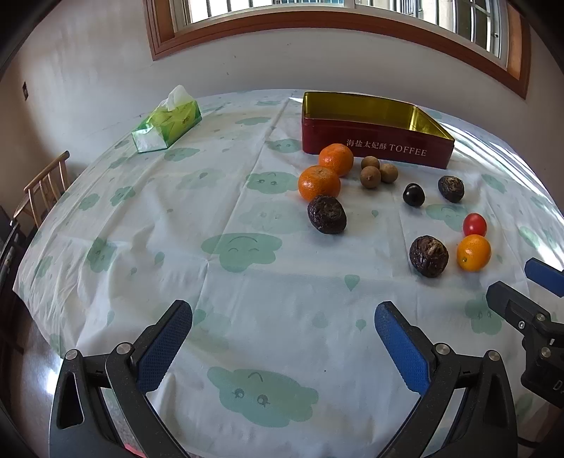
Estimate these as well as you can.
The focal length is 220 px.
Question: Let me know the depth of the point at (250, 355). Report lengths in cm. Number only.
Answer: 12.9

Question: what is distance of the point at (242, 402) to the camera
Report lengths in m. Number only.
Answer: 0.107

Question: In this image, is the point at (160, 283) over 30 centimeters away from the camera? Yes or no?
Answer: no

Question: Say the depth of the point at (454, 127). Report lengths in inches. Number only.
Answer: 15.3

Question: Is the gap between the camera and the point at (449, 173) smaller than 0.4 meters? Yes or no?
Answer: yes

